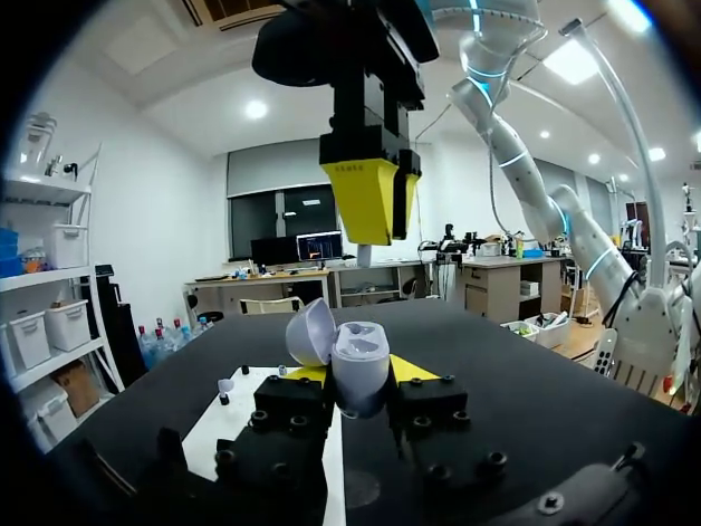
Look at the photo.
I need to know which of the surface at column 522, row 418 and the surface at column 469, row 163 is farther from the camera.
the surface at column 469, row 163
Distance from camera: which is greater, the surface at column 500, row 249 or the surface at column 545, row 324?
the surface at column 500, row 249
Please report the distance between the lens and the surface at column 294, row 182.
2.80 metres
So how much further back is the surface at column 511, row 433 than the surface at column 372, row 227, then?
0.04 metres
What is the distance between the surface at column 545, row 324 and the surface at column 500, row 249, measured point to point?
1.19 metres
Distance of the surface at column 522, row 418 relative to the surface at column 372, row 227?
0.23 metres
